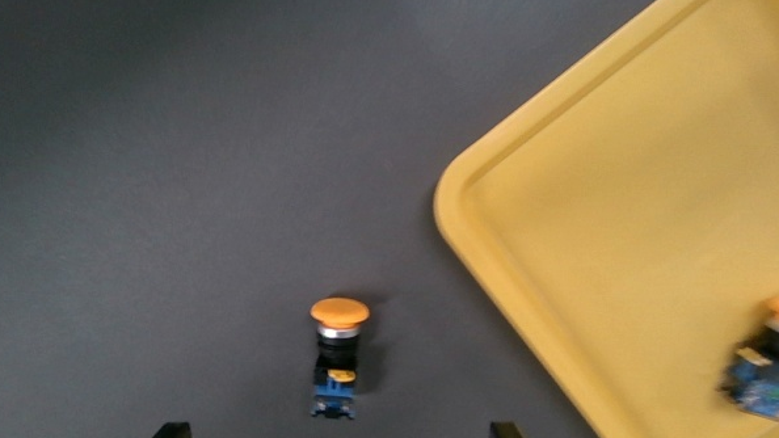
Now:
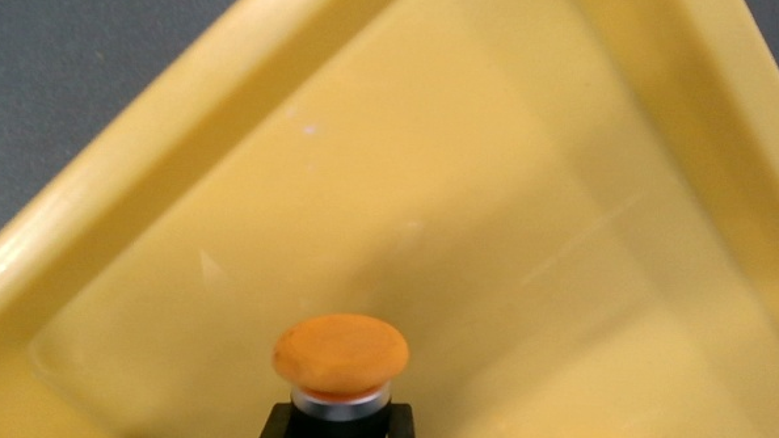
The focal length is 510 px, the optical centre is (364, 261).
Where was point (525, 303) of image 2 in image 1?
[727, 182]
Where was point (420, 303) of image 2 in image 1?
[669, 178]
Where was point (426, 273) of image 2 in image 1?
[675, 161]
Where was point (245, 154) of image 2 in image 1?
[593, 92]
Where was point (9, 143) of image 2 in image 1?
[480, 82]
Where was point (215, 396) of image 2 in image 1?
[552, 224]
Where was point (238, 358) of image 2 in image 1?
[568, 203]
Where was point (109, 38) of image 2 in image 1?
[537, 34]
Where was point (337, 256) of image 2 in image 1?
[629, 148]
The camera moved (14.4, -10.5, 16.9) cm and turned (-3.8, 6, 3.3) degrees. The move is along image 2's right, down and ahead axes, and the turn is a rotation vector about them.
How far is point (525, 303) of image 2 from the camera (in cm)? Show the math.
Match in image 1: (727, 182)
Lens distortion: small
Without the rotation = (727, 182) rotated by (3.8, -6, -3.3) degrees = (650, 135)
Shift in y = 135 - 303 = -168 px
Pixels from centre = 135 - 261 = -126 px
Depth = (focal length * move down - pixels from centre * move ahead) / shift = (510 * (-10.5) - (-126) * 16.9) / (-168) = (-5355 - (-2129.4)) / (-168) = -3225.6 / (-168) = 19.2 cm
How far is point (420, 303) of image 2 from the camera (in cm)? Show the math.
Match in image 1: (669, 178)
Lens distortion: small
Without the rotation = (669, 178) rotated by (3.8, -6, -3.3) degrees = (598, 133)
Shift in x = 598 - 420 = 178 px
Pixels from centre = 598 - 364 = 234 px
Depth = (focal length * move right - pixels from centre * move ahead) / shift = (510 * 14.4 - 234 * 16.9) / 178 = (7344 - 3954.6) / 178 = 3389.4 / 178 = 19.0 cm
